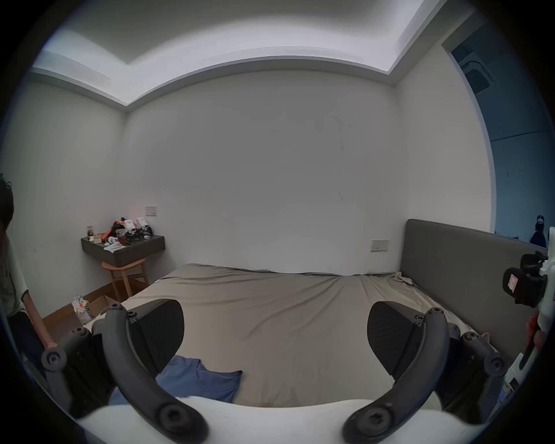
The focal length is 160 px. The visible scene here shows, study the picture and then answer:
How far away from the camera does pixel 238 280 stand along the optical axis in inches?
45.34

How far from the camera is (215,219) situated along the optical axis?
4.361 feet

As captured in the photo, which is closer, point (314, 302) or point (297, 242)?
point (314, 302)

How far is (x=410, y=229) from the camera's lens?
108.6 centimetres

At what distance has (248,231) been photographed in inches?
51.85

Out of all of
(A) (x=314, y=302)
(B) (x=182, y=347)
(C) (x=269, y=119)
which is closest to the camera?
(B) (x=182, y=347)

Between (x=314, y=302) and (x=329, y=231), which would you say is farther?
(x=329, y=231)

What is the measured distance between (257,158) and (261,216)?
46.5 centimetres

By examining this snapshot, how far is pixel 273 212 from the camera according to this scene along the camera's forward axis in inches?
50.41

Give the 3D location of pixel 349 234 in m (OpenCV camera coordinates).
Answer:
(0.583, 0.094, 1.247)

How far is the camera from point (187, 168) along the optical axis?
51.06 inches

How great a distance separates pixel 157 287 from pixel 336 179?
1.54 meters

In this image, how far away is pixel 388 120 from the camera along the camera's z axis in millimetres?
1087

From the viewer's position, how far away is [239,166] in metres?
1.26

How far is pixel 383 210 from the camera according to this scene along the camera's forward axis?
1.20 meters

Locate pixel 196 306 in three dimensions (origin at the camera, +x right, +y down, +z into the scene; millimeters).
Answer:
(-458, 471, 772)

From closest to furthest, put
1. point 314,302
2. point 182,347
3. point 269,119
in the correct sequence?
point 182,347 < point 314,302 < point 269,119

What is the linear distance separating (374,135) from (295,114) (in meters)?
0.70

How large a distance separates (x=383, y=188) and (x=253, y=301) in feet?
4.28

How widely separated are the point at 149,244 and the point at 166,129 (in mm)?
1165

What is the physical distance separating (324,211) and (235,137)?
95.6 centimetres

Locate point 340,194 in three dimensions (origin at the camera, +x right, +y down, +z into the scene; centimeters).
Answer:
(48.8, -21.7, 121.9)
